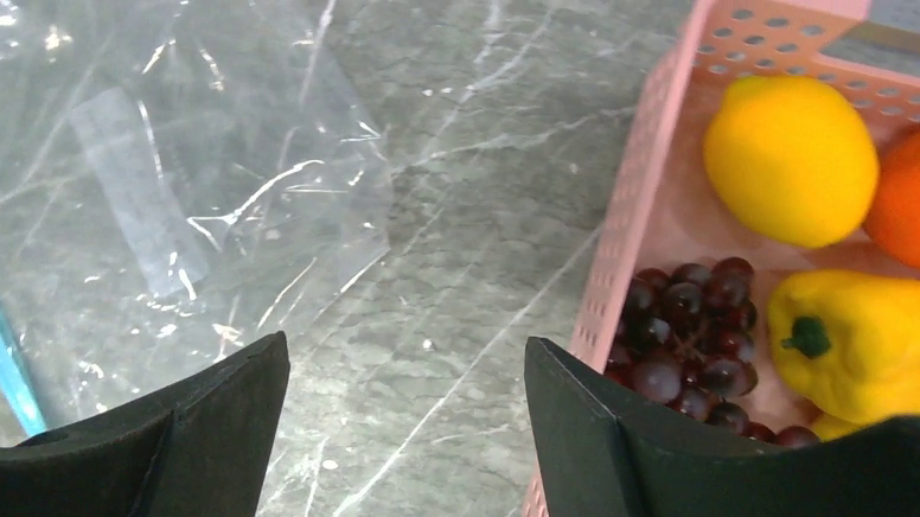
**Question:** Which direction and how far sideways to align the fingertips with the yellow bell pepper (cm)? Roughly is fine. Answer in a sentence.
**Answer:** Seen from the wrist camera, the yellow bell pepper is offset from the fingertips by 20 cm right.

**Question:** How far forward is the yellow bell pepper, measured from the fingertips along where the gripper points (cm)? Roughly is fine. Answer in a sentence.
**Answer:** The yellow bell pepper lies ahead of the gripper tips, along the gripper axis, by 6 cm.

